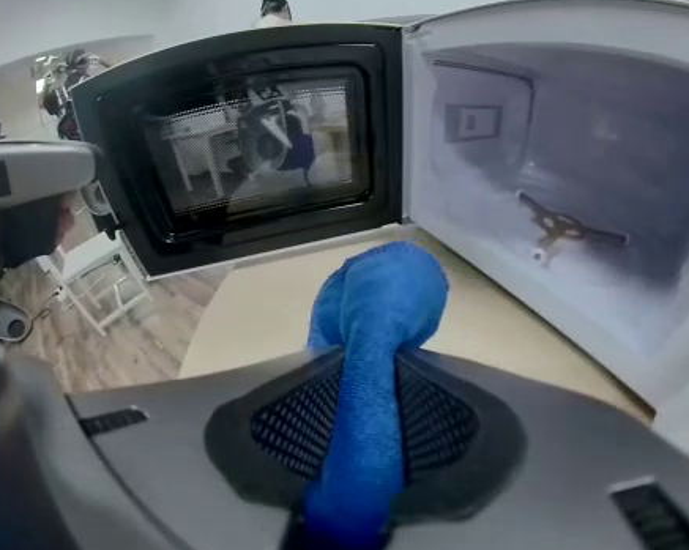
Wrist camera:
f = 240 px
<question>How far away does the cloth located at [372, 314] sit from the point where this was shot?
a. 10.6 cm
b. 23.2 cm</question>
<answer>a. 10.6 cm</answer>
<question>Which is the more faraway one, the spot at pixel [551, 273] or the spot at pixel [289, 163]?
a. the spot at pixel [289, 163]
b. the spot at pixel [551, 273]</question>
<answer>a. the spot at pixel [289, 163]</answer>
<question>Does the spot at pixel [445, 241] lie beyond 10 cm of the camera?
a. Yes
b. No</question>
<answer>a. Yes</answer>
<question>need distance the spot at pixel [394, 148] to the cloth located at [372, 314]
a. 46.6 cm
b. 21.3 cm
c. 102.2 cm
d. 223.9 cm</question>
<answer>b. 21.3 cm</answer>
